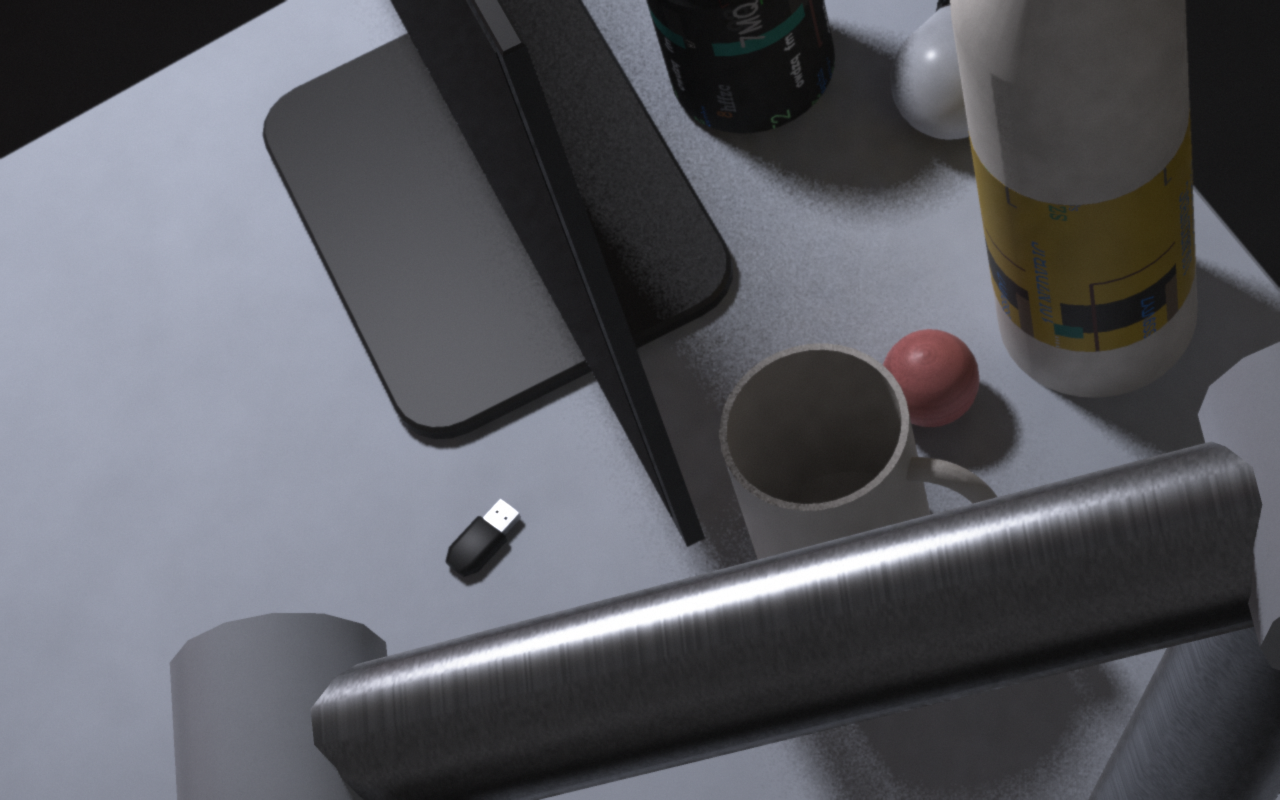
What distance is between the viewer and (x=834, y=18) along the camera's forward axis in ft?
4.671

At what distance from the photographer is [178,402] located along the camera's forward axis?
138.4cm

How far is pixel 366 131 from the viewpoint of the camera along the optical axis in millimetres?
1429

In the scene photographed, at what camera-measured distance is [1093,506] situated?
0.730 meters

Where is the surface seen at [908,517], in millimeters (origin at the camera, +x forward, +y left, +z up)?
(1214, -110, -48)

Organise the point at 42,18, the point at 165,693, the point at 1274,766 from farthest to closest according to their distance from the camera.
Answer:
1. the point at 42,18
2. the point at 165,693
3. the point at 1274,766

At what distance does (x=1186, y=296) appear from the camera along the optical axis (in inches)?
49.84

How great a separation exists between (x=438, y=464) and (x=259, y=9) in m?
1.013

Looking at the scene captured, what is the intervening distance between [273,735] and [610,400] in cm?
42.4

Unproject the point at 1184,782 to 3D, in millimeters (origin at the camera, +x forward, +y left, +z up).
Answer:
(824, -152, -106)

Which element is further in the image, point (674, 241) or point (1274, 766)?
point (674, 241)

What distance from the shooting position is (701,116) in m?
1.394

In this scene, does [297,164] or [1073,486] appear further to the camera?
[297,164]

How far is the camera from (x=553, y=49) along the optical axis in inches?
56.41

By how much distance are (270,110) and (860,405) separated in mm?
372

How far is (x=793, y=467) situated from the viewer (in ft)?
4.203

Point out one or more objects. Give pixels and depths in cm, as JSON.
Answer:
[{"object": "monitor", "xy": [454, 241], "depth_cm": 138.8}, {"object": "mug", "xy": [827, 450], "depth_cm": 127.9}]

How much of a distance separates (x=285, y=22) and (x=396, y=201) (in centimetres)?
13.9
